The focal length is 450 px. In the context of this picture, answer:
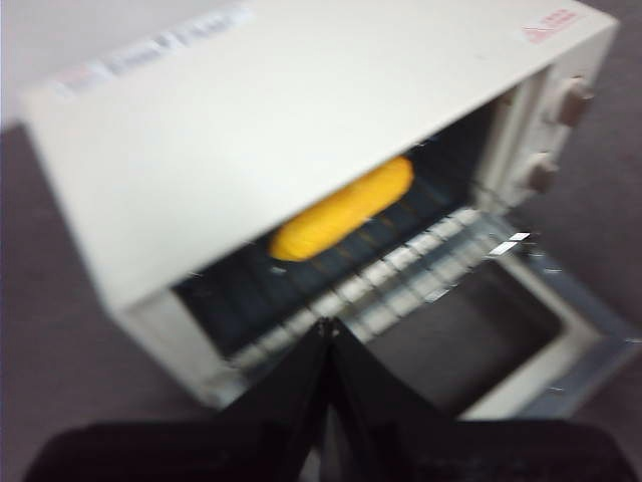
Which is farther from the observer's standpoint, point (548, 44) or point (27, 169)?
point (27, 169)

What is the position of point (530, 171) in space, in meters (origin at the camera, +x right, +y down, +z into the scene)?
(0.174, -0.061, 0.396)

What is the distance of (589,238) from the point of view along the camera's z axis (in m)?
0.45

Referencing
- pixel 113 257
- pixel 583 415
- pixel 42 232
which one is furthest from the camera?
pixel 42 232

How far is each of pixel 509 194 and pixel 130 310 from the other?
0.34 meters

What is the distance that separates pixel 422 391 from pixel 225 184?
0.24m

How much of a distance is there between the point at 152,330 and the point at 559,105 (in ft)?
1.03

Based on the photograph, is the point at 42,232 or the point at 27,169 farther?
the point at 27,169

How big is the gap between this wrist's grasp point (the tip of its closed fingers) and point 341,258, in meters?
0.28

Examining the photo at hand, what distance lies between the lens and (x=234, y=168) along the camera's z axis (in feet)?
0.84

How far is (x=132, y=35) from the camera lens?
0.62 metres

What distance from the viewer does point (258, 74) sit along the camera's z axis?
0.999 ft

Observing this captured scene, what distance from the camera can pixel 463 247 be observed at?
457 mm

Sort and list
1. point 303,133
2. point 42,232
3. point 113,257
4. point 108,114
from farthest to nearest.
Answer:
1. point 42,232
2. point 108,114
3. point 303,133
4. point 113,257

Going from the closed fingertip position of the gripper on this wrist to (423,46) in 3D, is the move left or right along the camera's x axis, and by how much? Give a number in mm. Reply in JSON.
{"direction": "right", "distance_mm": 63}

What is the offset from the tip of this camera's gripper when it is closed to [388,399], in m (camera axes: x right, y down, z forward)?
(0.010, 0.000, -0.038)

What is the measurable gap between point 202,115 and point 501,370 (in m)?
0.31

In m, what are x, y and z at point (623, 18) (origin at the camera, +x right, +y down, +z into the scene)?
(0.422, -0.320, 0.651)

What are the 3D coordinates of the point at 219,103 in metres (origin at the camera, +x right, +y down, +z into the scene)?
(-0.070, -0.087, 0.290)

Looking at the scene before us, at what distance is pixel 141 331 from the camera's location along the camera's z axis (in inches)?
9.60

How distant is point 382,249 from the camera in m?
0.39

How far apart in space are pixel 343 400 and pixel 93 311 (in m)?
0.42

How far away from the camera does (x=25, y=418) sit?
391 millimetres

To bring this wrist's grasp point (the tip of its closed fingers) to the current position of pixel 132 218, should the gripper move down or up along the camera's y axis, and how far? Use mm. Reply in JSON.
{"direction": "up", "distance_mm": 42}

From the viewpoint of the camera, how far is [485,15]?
32.0 cm

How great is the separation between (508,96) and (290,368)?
27.6 centimetres

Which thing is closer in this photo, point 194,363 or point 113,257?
point 113,257
